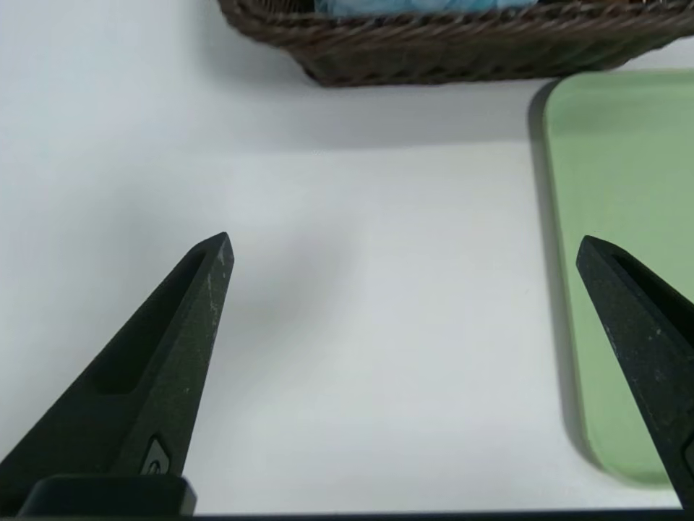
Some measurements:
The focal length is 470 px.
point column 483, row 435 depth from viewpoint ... 27.5 cm
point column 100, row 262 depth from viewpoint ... 32.6 cm
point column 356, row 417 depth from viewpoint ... 28.5 cm
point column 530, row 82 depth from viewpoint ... 33.5 cm
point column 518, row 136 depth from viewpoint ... 32.5 cm
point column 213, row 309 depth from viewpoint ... 11.0 cm
